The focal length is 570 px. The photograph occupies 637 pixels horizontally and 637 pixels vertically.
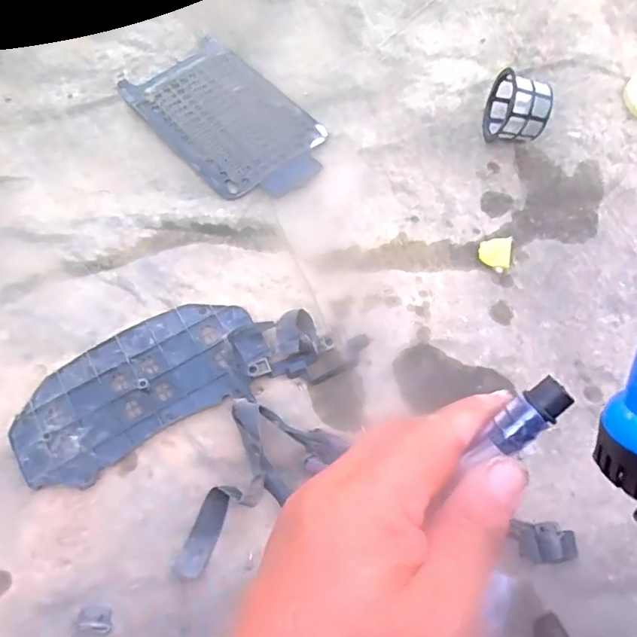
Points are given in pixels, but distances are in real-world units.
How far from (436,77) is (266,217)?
0.431 meters

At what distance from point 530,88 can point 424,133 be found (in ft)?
0.592

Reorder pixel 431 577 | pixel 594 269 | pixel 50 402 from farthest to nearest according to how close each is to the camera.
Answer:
pixel 594 269, pixel 50 402, pixel 431 577

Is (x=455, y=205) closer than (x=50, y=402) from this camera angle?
No

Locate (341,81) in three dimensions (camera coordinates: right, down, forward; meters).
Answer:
(0.041, -0.426, 1.035)

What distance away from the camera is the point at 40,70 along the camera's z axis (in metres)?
1.076

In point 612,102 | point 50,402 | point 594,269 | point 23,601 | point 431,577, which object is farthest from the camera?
point 612,102

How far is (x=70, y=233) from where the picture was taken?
90.8cm

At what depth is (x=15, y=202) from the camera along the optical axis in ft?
3.048

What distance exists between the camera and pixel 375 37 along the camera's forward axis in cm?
110.5

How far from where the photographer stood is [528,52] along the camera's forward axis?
3.555 feet

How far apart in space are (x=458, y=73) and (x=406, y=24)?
0.162 meters

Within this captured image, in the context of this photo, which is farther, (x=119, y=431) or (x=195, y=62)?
(x=195, y=62)

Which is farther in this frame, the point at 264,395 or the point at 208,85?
the point at 208,85

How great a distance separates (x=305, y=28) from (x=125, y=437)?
823 millimetres

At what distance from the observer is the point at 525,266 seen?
0.873m

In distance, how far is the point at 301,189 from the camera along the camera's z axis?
93.7 centimetres

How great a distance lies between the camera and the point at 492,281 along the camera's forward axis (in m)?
0.862

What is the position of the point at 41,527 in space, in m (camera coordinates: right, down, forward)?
(-0.342, 0.258, 0.711)

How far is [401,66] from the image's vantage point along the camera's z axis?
1.073 metres

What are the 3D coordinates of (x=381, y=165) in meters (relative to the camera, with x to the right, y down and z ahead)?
(0.105, -0.256, 0.962)

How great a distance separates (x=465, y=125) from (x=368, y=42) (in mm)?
266

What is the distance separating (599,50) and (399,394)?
31.42 inches
